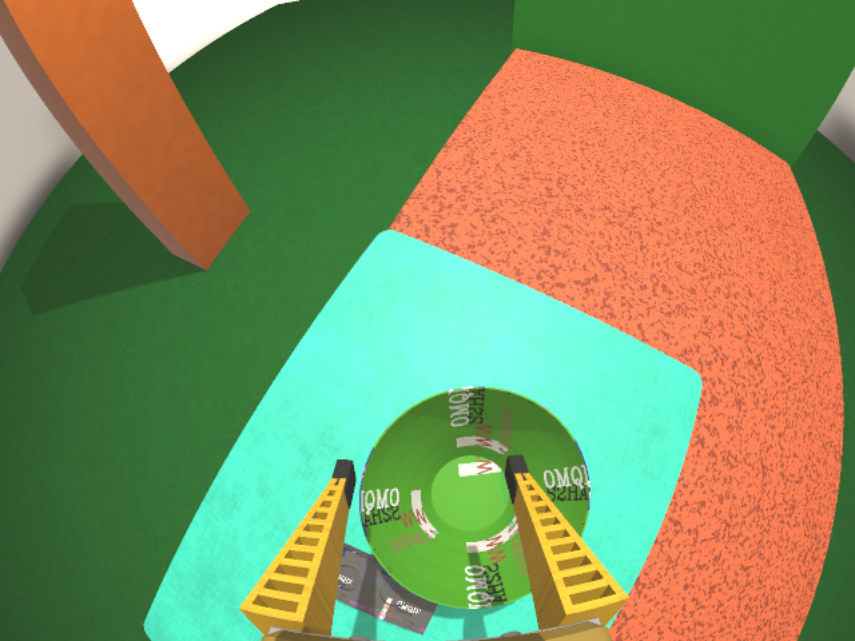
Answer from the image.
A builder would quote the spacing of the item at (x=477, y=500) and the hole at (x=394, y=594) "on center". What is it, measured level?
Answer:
10.5cm.
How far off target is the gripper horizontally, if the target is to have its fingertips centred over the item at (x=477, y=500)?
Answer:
3.1cm.
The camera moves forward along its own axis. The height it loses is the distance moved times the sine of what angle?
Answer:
65 deg.
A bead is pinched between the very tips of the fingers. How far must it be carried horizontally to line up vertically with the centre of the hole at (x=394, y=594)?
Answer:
11.1cm.
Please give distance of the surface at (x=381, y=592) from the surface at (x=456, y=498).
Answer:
10.2cm.
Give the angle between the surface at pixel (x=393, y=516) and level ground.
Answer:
63 deg.
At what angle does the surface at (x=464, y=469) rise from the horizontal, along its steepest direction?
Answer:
0 deg.
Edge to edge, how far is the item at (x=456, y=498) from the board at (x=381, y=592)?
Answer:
3.4cm.
